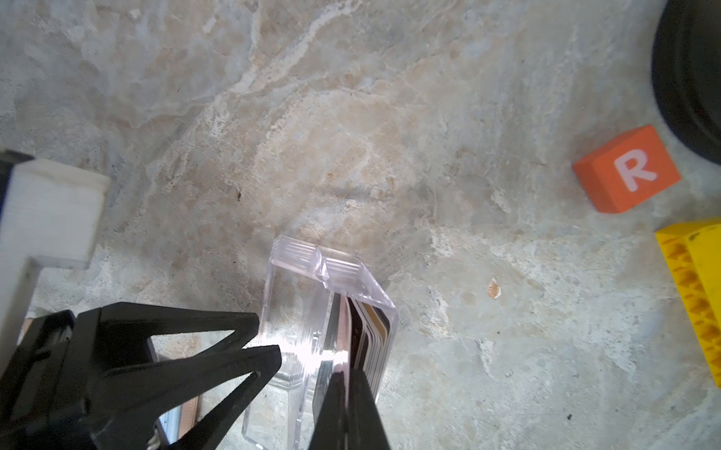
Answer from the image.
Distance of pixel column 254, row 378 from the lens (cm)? 14.5 cm.
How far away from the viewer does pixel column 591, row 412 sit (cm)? 16.1 cm.
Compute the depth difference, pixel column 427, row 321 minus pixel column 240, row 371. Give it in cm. 3.9 cm.
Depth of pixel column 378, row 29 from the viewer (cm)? 14.9 cm.
